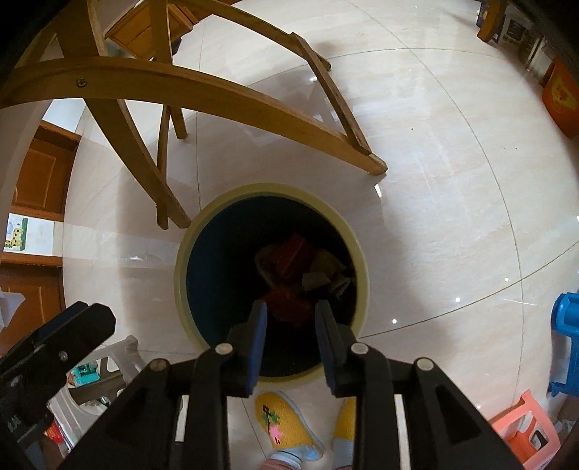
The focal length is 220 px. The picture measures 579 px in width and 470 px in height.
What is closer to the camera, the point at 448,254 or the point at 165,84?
the point at 165,84

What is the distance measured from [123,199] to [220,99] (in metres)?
0.792

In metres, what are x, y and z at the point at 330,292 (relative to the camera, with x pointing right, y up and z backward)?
(0.070, -0.076, -0.378)

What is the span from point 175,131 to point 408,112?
0.721 metres

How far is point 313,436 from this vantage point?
0.410 m

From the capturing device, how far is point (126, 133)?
0.556ft

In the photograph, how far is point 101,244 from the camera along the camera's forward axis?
71.9 centimetres

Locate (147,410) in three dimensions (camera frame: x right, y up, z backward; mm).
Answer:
(-46, -52, -45)

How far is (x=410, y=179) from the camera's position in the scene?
40.6 centimetres

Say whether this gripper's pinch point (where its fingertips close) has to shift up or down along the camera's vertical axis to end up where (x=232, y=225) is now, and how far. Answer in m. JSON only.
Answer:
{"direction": "up", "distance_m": 0.067}

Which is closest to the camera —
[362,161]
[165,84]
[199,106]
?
[165,84]

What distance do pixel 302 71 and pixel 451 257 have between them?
64.2cm

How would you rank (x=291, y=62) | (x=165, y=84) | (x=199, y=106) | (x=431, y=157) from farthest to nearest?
(x=291, y=62), (x=431, y=157), (x=199, y=106), (x=165, y=84)

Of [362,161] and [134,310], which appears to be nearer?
[362,161]

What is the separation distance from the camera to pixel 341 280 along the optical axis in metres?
0.375

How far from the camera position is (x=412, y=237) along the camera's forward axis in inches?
15.68

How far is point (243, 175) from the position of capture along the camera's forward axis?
520 mm

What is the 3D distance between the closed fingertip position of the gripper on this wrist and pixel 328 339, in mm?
44

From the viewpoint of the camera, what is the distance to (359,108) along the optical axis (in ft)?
1.472

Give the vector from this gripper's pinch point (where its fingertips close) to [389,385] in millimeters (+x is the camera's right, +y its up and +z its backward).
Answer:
(32, -9, 70)

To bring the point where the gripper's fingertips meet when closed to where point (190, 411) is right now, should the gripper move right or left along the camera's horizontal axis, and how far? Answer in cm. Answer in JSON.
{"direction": "left", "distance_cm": 3.1}

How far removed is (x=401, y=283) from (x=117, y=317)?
976mm

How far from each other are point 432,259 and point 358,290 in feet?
0.961

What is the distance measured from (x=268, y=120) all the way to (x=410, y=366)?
0.787 ft

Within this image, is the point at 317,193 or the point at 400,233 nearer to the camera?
the point at 400,233

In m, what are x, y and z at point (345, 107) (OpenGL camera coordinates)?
(0.095, 0.243, -0.317)

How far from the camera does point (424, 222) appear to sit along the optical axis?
0.393 metres
